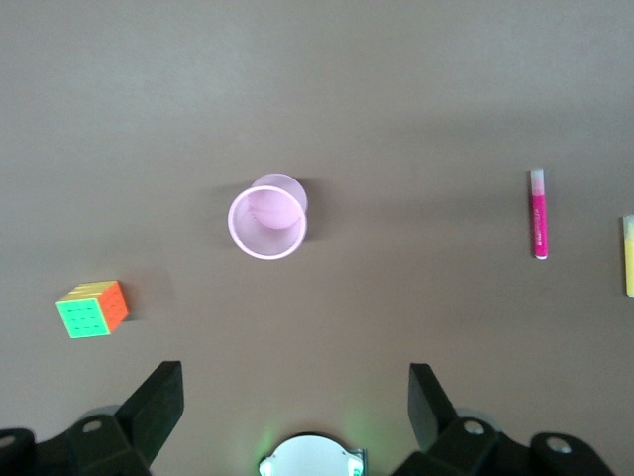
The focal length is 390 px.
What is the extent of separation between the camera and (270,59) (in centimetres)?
47.5

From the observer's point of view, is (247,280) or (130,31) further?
(247,280)

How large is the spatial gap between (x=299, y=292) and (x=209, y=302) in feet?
0.468

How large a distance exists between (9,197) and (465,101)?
2.109ft

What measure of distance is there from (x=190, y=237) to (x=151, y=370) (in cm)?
25.8

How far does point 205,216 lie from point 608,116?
55.3 cm

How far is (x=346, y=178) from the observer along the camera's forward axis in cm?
52.5

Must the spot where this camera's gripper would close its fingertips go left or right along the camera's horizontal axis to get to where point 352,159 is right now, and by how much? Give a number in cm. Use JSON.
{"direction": "right", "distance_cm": 5.4}

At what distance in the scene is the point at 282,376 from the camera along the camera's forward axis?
64.5 centimetres

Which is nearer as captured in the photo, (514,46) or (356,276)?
(514,46)

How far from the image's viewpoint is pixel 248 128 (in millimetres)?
505

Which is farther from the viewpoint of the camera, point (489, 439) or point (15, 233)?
point (15, 233)

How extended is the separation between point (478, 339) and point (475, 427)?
56.2 cm

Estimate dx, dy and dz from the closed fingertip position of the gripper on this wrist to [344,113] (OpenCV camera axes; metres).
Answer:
(0.042, -0.228, 0.332)

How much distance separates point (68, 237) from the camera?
564 millimetres

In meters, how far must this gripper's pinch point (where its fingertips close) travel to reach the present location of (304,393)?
0.530

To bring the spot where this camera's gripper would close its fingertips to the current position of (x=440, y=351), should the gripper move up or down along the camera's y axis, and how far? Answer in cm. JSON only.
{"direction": "down", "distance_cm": 11.5}

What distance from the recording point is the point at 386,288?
0.583m

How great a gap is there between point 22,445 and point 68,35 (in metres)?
0.536

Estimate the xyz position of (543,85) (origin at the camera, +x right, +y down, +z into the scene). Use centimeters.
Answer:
(28.2, -19.7, 47.9)

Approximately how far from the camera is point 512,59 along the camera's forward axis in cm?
46.9

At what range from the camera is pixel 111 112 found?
0.501 metres

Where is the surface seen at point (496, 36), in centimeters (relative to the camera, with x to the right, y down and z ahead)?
(21.4, -24.9, 46.0)

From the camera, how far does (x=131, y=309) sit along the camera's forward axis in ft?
1.988

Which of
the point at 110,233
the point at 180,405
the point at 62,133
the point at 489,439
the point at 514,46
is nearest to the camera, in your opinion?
the point at 489,439

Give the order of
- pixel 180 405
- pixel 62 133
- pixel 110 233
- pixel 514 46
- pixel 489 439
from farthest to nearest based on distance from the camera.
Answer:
pixel 110 233, pixel 62 133, pixel 514 46, pixel 180 405, pixel 489 439

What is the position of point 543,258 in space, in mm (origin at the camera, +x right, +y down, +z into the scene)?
(328, 24, 560)
